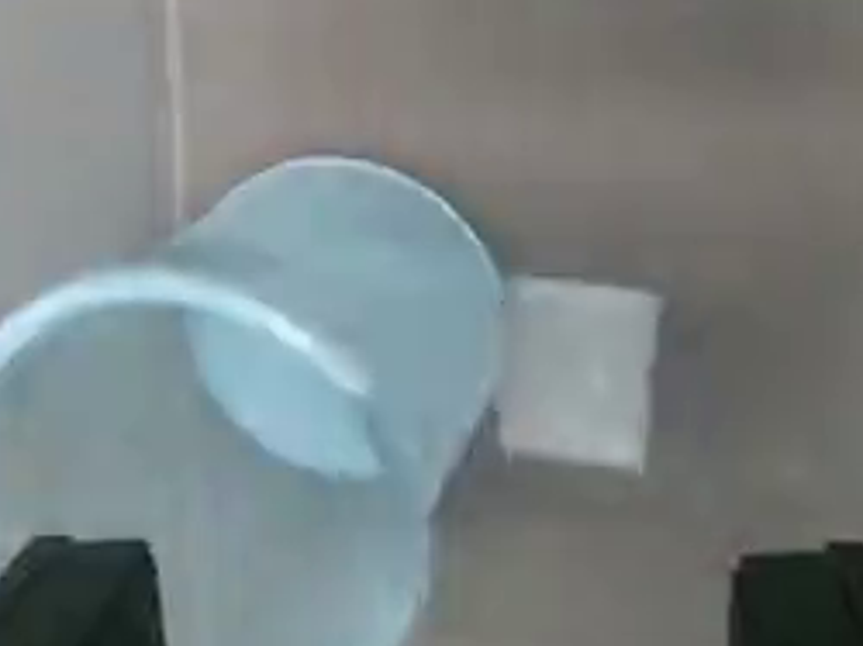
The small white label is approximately 3 cm in width.
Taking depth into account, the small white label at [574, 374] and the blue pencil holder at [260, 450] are 8 cm apart.
